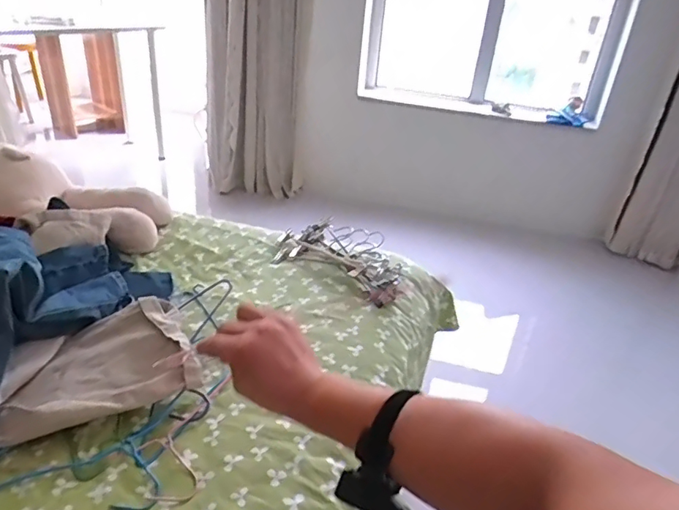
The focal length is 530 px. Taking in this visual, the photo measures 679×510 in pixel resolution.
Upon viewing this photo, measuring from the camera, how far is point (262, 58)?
2548mm

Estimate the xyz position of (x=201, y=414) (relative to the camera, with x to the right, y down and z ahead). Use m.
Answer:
(-0.203, 0.235, 0.775)

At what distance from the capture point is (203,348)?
596 mm

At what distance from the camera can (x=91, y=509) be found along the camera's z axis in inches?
25.20

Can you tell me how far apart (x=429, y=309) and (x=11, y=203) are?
99.4cm

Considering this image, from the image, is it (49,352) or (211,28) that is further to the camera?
(211,28)

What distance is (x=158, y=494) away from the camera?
2.173ft

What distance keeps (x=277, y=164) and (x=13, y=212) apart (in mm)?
1679

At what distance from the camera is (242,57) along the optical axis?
255.4 cm

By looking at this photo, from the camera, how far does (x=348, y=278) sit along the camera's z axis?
1128mm

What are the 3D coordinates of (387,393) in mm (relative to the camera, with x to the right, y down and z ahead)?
(46, 133, 506)

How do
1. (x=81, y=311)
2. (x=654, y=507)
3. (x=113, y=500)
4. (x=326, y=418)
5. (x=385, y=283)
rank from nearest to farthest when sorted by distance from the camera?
(x=654, y=507) < (x=326, y=418) < (x=113, y=500) < (x=81, y=311) < (x=385, y=283)

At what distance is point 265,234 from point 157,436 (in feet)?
2.024

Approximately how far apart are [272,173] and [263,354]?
2369 millimetres

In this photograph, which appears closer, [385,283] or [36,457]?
[36,457]

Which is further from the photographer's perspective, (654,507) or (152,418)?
(152,418)

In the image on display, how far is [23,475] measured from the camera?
2.220ft

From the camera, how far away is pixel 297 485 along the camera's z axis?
2.207 ft

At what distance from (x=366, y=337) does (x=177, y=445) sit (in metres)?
0.364

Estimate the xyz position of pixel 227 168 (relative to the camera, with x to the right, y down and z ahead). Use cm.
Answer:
(-60.1, -46.4, 281.3)

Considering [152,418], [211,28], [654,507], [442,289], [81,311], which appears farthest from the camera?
[211,28]

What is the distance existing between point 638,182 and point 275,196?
1.788m

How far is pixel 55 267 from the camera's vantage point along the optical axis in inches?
36.34
